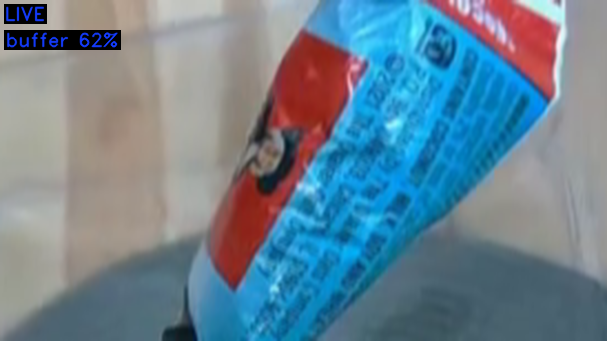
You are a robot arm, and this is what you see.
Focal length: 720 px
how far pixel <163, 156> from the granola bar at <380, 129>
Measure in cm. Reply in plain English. Just about 20.2 cm.
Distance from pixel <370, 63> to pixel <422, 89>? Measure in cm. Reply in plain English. It comes to 0.6 cm.
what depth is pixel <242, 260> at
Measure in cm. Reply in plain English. The depth is 8.5 cm.
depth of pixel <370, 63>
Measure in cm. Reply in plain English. It's 8.0 cm away.
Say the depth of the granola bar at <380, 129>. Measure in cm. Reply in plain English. Roughly 8.1 cm.
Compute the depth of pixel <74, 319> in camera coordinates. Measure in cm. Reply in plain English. Approximately 26.1 cm.
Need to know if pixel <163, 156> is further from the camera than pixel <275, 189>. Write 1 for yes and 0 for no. 1
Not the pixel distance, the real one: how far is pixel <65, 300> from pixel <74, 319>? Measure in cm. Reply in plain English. About 0.9 cm apart.
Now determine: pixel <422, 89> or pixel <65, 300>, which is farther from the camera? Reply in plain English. Pixel <65, 300> is farther.
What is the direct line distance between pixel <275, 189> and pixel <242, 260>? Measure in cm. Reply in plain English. Roughly 0.9 cm.
